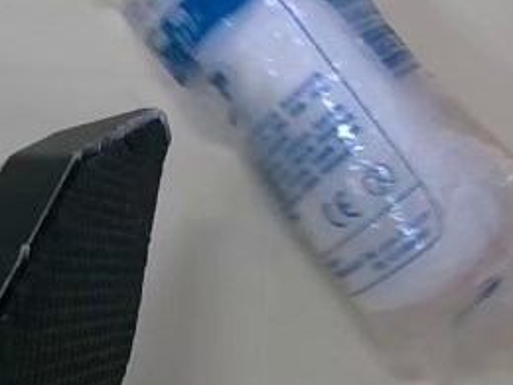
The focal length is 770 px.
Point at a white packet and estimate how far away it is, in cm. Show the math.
Location: (439, 235)
Edges: (274, 196), (430, 78)
Size in pixels = sqrt((430 - 274)**2 + (196 - 78)**2) = 196 px
True size ~ 3.4 cm
Distance = focal length * true size / size in pixels = 770 * 3.4 / 196 = 13.4 cm
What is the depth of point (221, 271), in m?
0.127
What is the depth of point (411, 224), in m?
0.127
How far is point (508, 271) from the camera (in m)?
0.131
